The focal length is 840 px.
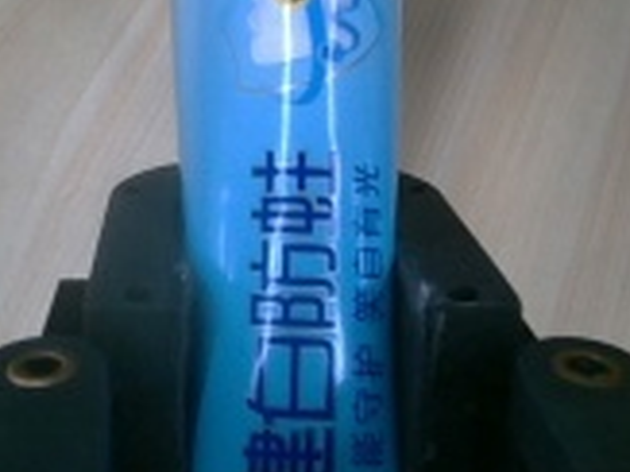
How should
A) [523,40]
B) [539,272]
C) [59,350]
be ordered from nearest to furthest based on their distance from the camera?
[59,350], [539,272], [523,40]

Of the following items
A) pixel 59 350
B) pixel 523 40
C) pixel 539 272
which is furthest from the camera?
pixel 523 40

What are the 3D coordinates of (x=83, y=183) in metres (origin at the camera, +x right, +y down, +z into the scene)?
(-0.057, -0.013, 0.199)

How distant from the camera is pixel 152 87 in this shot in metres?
0.21

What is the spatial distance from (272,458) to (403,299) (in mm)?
20

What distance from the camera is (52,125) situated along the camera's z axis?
0.20m

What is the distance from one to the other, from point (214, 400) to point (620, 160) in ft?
0.52

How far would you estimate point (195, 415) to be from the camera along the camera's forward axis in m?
0.08

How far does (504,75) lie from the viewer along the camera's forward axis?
0.22m

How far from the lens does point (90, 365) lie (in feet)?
0.23

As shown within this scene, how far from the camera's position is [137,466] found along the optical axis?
78 mm

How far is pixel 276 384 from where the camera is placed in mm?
83

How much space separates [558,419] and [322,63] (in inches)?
1.50

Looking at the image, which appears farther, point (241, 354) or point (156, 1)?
point (156, 1)

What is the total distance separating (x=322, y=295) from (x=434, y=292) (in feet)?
0.04

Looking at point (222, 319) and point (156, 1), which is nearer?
point (222, 319)

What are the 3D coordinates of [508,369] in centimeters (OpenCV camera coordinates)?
(1.7, 1.2, 8.0)

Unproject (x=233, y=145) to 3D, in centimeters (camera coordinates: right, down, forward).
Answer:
(-0.8, -0.9, 8.4)

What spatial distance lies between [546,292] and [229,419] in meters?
0.13

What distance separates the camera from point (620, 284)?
0.20 meters

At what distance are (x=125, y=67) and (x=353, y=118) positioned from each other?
143 millimetres

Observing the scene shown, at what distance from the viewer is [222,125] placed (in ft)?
0.28
